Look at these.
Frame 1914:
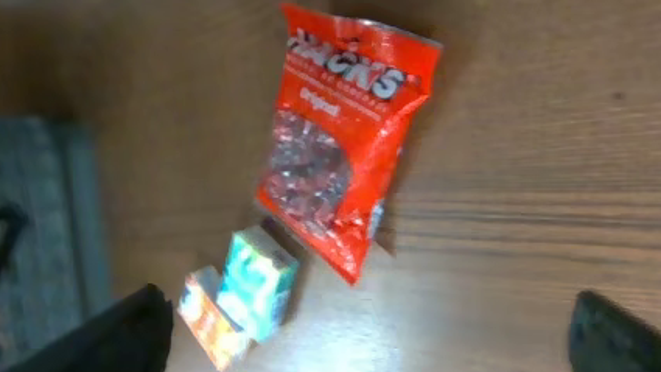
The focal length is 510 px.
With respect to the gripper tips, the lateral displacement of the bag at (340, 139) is 18mm left.
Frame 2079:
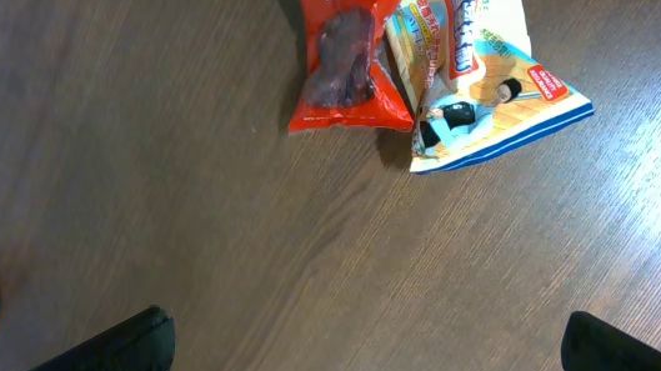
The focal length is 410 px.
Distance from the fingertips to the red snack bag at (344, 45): 253mm.
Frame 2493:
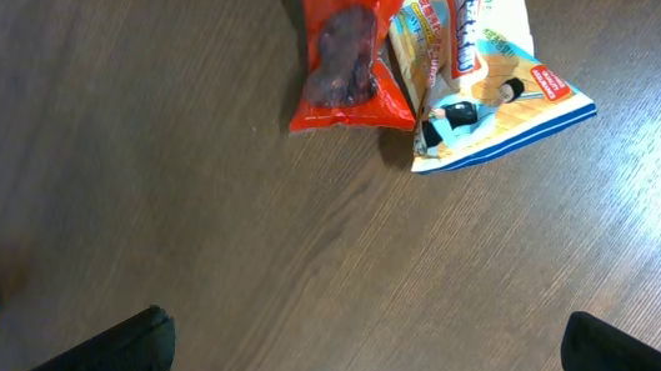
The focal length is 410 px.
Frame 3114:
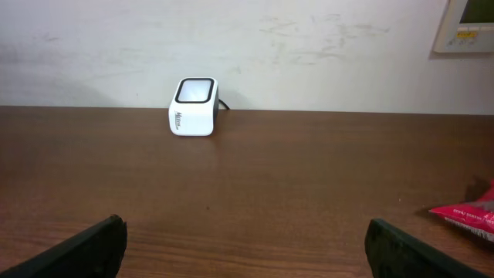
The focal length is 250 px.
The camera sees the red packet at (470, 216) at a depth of 273mm.
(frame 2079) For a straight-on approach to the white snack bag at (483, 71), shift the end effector 84mm right and 22mm up.
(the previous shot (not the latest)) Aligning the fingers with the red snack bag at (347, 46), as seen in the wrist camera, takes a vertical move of 38mm up.
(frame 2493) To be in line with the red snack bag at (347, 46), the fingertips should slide 16mm left.
